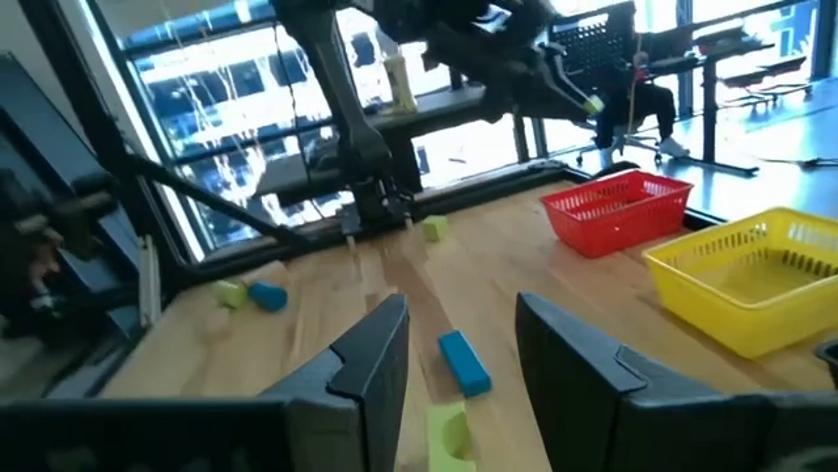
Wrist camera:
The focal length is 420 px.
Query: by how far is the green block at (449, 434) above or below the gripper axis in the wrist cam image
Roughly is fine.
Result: Down 7 inches.
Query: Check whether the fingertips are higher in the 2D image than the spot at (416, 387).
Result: Yes.
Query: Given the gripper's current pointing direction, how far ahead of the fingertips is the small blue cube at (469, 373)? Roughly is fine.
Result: 8 inches.
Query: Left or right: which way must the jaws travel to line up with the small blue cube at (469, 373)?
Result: Right.
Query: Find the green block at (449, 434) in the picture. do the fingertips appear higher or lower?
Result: Higher.
